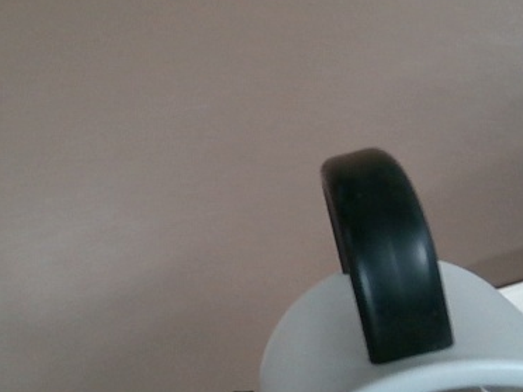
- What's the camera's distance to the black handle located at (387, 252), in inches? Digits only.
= 3.9
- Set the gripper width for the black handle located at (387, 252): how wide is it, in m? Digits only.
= 0.017
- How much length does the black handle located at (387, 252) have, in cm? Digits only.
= 4.1
